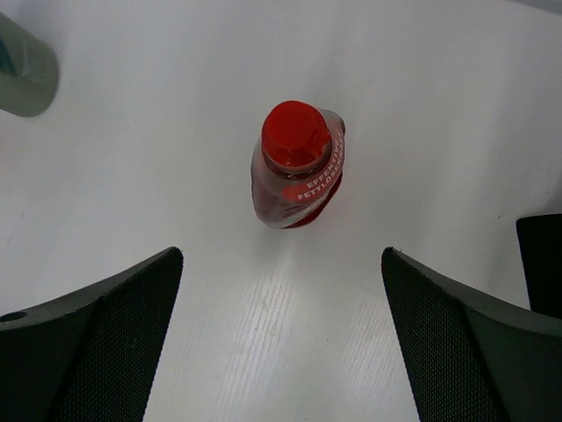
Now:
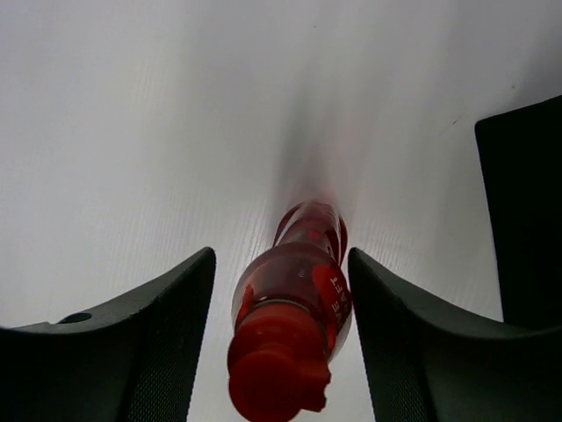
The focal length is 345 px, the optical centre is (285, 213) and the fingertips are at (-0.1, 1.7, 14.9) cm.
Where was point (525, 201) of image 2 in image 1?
out of view
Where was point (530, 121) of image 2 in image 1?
out of view
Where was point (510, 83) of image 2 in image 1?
[546, 189]
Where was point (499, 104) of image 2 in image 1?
[536, 206]
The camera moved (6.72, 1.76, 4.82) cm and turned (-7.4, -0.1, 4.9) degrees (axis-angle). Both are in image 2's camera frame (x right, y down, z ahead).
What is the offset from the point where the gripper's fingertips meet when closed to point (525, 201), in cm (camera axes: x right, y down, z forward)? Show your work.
Same point in image 1: out of view, so can't triangulate
Depth ≈ 26.4 cm
Right of the camera ≈ 18.7 cm
Down from the camera ≈ -0.9 cm
Offset = (right, down, depth) - fingertips = (18.7, -0.9, 26.4) - (-0.1, 1.7, 14.9) = (18.8, -2.6, 11.5) cm
Between the fingers? no
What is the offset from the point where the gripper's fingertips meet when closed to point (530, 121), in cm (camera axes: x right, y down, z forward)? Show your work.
Same point in image 1: out of view, so can't triangulate
Depth ≈ 25.6 cm
Right of the camera ≈ 18.5 cm
Down from the camera ≈ -6.9 cm
Offset = (right, down, depth) - fingertips = (18.5, -6.9, 25.6) - (-0.1, 1.7, 14.9) = (18.6, -8.6, 10.7) cm
Between the fingers? no
